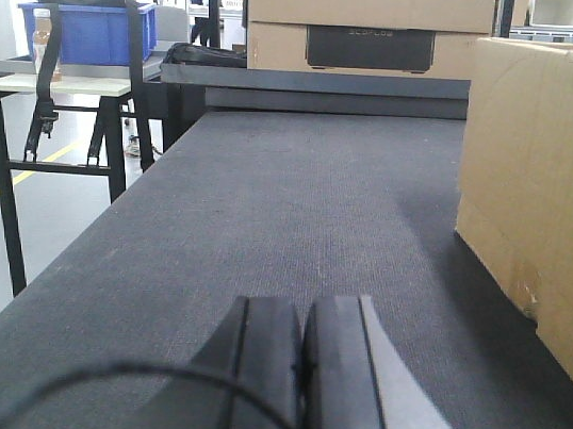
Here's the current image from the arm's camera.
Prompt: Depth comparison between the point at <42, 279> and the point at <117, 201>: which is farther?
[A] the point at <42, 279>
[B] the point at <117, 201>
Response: B

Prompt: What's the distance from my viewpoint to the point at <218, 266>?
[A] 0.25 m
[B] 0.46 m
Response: B

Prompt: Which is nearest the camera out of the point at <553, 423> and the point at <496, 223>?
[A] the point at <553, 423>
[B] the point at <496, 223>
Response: A

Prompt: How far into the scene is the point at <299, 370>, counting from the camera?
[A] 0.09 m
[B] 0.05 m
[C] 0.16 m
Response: A

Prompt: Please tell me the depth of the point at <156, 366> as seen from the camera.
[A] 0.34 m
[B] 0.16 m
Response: A

